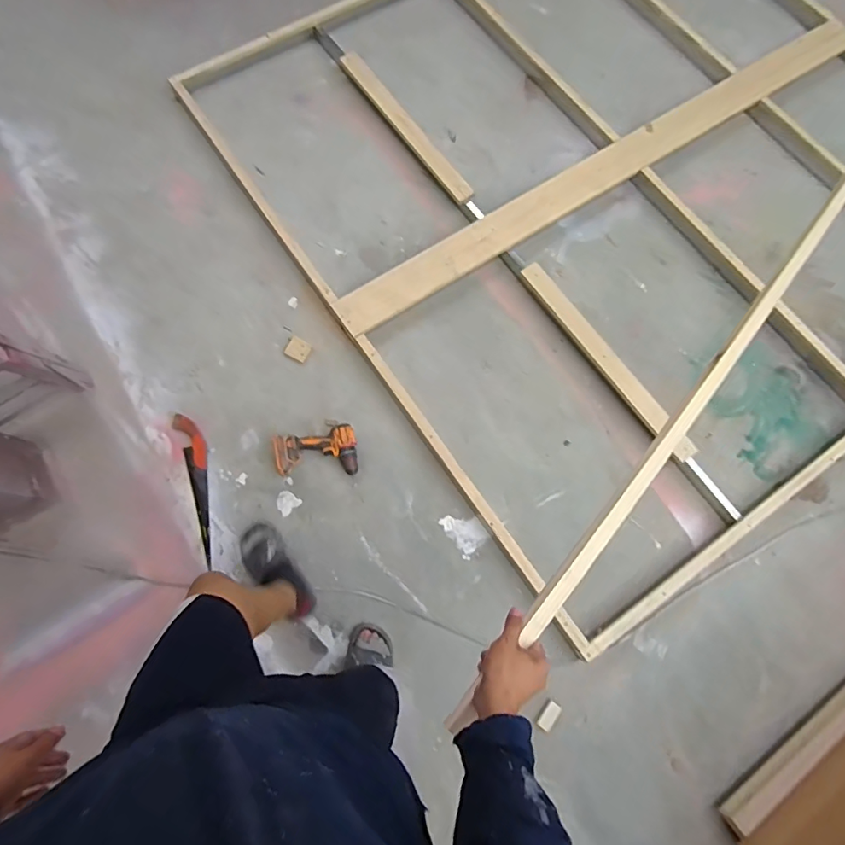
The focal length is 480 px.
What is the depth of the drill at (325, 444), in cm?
143.3
